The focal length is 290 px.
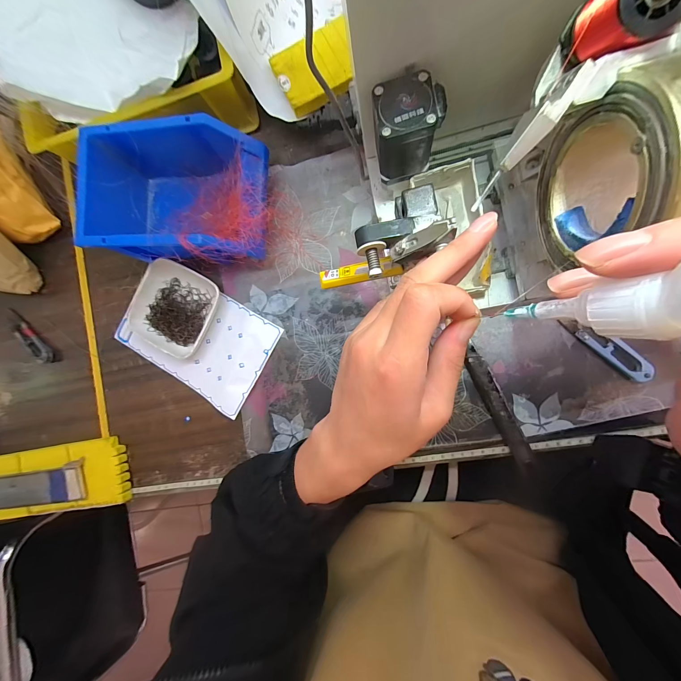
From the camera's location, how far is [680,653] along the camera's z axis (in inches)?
7.28

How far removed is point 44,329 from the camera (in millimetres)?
394

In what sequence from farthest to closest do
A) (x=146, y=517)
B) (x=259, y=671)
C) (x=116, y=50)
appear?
(x=146, y=517)
(x=116, y=50)
(x=259, y=671)

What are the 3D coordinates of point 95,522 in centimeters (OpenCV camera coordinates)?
(-52.6, 39.0, 61.4)

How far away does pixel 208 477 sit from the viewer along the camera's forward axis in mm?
343

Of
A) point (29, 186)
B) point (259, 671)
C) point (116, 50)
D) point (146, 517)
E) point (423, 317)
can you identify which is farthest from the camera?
point (146, 517)

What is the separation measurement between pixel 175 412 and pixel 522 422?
1.286 ft

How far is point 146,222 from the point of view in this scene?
356 millimetres

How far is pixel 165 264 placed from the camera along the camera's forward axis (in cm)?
34.8

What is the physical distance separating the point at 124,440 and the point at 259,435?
0.187 metres

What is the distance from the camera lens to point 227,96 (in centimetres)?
29.5

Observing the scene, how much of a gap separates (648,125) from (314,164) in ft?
0.942

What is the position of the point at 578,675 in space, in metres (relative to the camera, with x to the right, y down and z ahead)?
(0.168, 0.235, 0.201)

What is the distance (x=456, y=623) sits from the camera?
0.216m

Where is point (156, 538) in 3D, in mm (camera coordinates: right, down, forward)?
(-747, 805, 1162)

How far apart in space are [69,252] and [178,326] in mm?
207

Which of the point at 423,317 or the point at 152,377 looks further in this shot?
the point at 152,377

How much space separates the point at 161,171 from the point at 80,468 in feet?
1.233

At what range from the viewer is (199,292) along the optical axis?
350 millimetres

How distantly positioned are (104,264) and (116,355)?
12.0cm

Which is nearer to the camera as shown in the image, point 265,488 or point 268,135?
point 265,488

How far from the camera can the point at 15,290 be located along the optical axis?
365 mm

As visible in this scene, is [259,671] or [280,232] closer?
[259,671]
